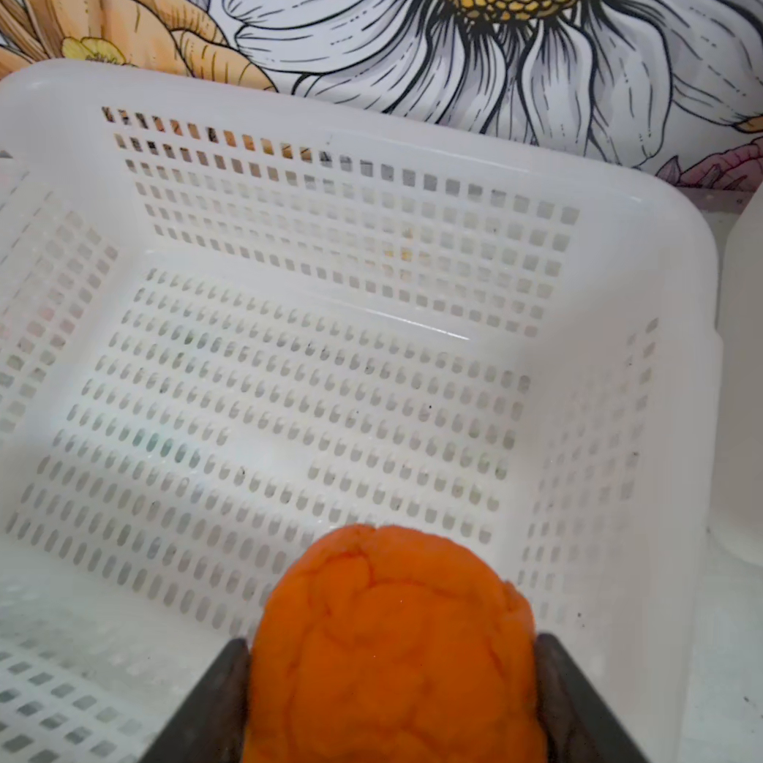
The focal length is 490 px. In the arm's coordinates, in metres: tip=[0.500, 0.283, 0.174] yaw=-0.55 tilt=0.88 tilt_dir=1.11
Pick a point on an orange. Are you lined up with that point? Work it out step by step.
Orange: at (393, 679)
Going straight down, the gripper lands at: (391, 657)
Offset right in the image ≈ 0.002 m
Offset up in the image ≈ -0.002 m
Image right, in the arm's axes = (cos(yaw), sin(yaw)) = (cos(-0.55), sin(-0.55)) = (0.853, -0.523)
Image up, in the arm's axes = (-sin(yaw), cos(yaw)) = (0.523, 0.853)
Move = offset right * image right + offset up * image up = 0.002 * (0.853, -0.523) + (-0.002) * (0.523, 0.853) = (0.001, -0.003) m
Target = tip + move = (0.500, 0.283) + (0.001, -0.003) = (0.501, 0.280) m
Length of the move = sqrt(0.001^2 + (-0.003)^2) = 0.003 m
Lined up (within 0.02 m)? 0.003 < 0.02, so yes
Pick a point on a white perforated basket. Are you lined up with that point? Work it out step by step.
White perforated basket: at (198, 322)
Going straight down, the gripper lands at: (391, 657)
Offset right in the image ≈ -0.141 m
Offset up in the image ≈ 0.161 m
Image right, in the arm's axes = (cos(yaw), sin(yaw)) = (cos(-0.55), sin(-0.55)) = (0.853, -0.523)
Image up, in the arm's axes = (-sin(yaw), cos(yaw)) = (0.523, 0.853)
Move = offset right * image right + offset up * image up = -0.141 * (0.853, -0.523) + 0.161 * (0.523, 0.853) = (-0.036, 0.211) m
Target = tip + move = (0.500, 0.283) + (-0.036, 0.211) = (0.464, 0.494) m
Length of the move = sqrt((-0.036)^2 + 0.211^2) = 0.214 m
Lined up (within 0.02 m)? 0.214 >= 0.02, so no
